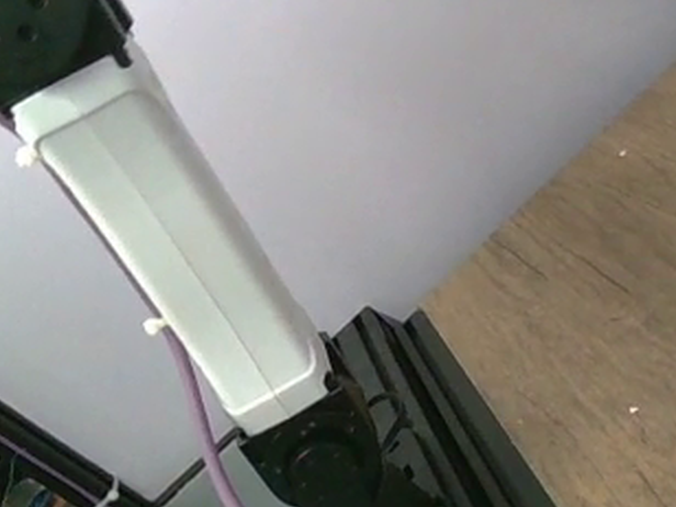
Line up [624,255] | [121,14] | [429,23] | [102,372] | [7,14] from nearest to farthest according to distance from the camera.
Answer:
[7,14]
[121,14]
[624,255]
[429,23]
[102,372]

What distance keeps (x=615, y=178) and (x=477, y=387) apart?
0.199m

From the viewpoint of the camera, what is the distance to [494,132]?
770mm

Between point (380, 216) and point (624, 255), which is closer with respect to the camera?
point (624, 255)

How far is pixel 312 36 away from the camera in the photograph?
713mm

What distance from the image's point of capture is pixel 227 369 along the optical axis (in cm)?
42.1

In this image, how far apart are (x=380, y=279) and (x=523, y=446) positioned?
0.306 meters

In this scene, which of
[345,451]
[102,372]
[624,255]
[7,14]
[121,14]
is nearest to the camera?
[7,14]

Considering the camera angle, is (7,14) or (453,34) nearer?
(7,14)

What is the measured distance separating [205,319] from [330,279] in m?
0.389

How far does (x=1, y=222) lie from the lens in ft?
2.344

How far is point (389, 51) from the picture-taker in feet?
2.388

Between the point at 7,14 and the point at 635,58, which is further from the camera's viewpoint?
the point at 635,58

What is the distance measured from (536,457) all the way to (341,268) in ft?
1.074

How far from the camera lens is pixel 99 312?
760 mm

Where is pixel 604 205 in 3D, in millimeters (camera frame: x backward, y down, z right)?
(-633, -37, 202)

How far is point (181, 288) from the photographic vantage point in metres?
0.401

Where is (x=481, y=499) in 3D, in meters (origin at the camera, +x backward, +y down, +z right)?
(-0.519, 0.151, 0.089)

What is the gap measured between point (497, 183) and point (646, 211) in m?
0.211

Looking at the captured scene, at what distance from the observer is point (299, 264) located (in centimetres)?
78.4

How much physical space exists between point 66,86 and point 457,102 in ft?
1.492

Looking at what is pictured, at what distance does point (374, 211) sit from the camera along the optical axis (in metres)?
0.777

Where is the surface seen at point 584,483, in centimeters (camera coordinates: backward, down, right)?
(-46.5, 12.9, 13.8)
